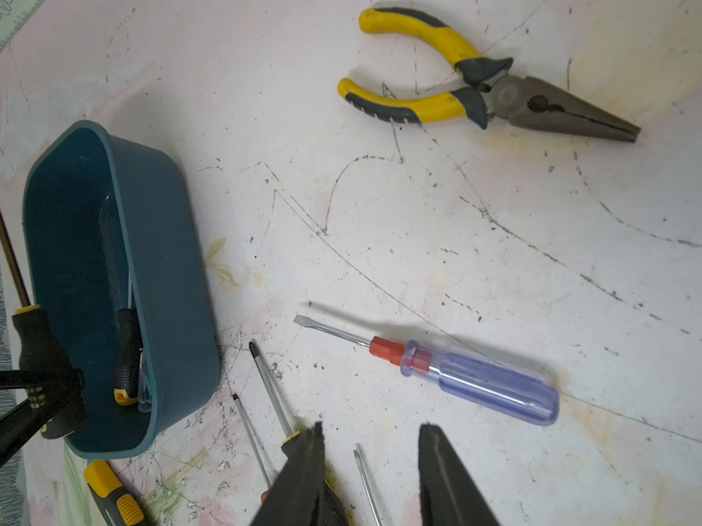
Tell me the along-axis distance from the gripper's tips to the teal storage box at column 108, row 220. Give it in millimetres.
roughly 271 mm
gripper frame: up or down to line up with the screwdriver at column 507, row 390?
down
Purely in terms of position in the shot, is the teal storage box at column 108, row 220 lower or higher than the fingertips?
higher
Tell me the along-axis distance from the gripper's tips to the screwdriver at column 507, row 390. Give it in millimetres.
roughly 62 mm
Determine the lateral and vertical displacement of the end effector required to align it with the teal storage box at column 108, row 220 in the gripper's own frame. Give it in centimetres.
28.1 cm left and 4.2 cm down
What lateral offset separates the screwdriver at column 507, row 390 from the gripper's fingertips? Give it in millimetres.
70 mm right
